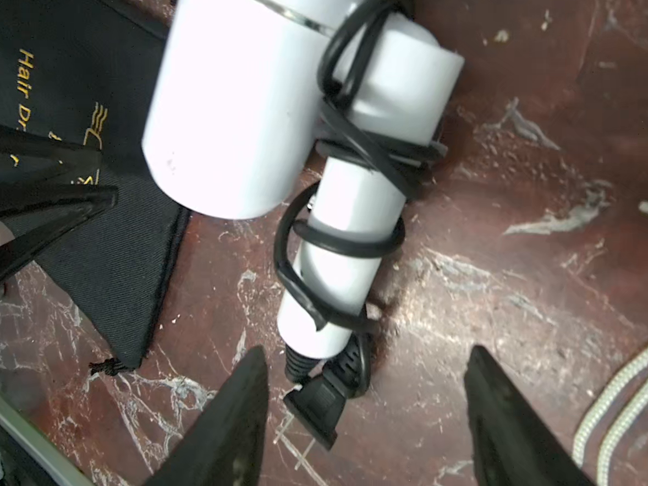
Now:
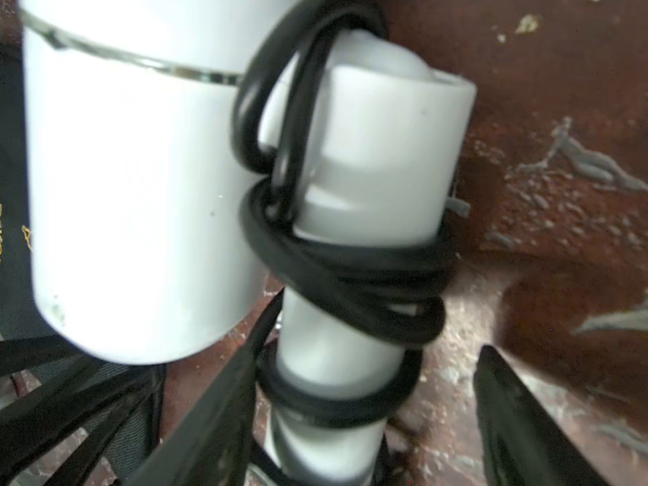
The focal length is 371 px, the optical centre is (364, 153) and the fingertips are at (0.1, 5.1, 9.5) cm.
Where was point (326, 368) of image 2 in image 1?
[349, 220]
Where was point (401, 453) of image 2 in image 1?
[374, 320]
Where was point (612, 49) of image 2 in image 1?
[548, 60]
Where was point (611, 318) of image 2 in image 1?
[523, 226]
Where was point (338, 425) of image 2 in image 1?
[353, 255]
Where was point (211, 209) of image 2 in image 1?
[288, 111]
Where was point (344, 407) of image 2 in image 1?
[358, 245]
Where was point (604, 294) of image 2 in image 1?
[521, 211]
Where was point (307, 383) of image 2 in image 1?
[333, 230]
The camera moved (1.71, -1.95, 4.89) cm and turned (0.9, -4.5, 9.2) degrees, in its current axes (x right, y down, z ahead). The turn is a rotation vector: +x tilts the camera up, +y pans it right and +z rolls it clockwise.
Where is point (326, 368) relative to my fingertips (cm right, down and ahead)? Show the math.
Match in image 1: (349, 220)
Lens distortion: small
Without the rotation = (349, 220) rotated by (-0.9, 4.5, -9.2) degrees = (389, 225)
Shift in y = 225 − 368 = -143 px
Pixels from centre = 225 − 153 = 72 px
Depth = (focal length × move down − pixels from centre × move ahead) ÷ shift = (371 × (-1.95) − 72 × 4.89) ÷ (-143) = (-723.45 − 352.08) ÷ (-143) = -1075.53 ÷ (-143) = 7.5 cm
Right of the camera ≈ -0.8 cm
Down from the camera ≈ 4.1 cm
From the fingertips = (right, down, depth) − fingertips = (-0.8, 4.1, 7.5) − (0.1, 5.1, 9.5) = (-0.9, -1.0, -2.0) cm
Would closing now pinch that exact spot? maybe
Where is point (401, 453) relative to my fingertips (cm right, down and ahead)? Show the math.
Match in image 1: (374, 320)
Lens distortion: small
Without the rotation = (374, 320) rotated by (-0.9, 4.5, -9.2) degrees = (431, 322)
Shift in y = 322 − 453 = -131 px
Pixels from centre = 322 − 153 = 169 px
Depth = (focal length × move down − pixels from centre × move ahead) ÷ shift = (371 × (-1.95) − 169 × 4.89) ÷ (-131) = (-723.45 − 826.41) ÷ (-131) = -1549.86 ÷ (-131) = 11.8 cm
Right of the camera ≈ 1.2 cm
Down from the camera ≈ 8.9 cm
From the fingertips = (right, down, depth) − fingertips = (1.2, 8.9, 11.8) − (0.1, 5.1, 9.5) = (1.1, 3.8, 2.3) cm
Would closing now pinch that exact spot? no
